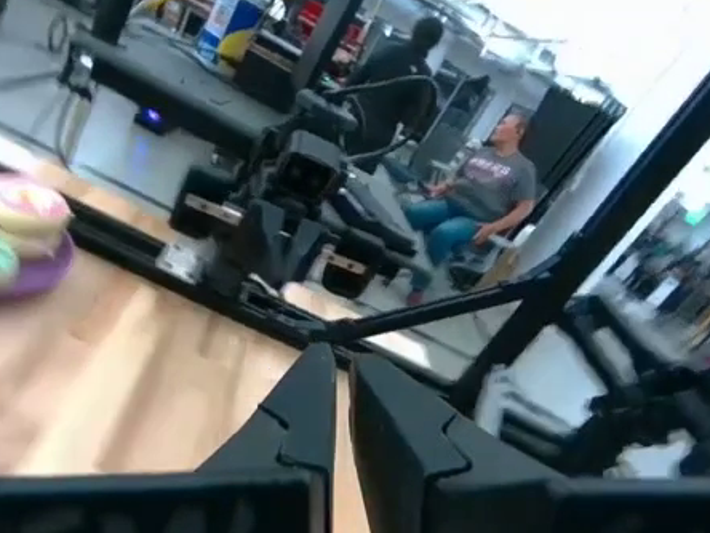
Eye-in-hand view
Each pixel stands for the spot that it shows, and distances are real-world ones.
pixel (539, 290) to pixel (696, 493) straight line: 621 mm
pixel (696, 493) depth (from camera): 39 mm
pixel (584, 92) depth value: 3630 mm
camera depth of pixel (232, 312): 622 mm
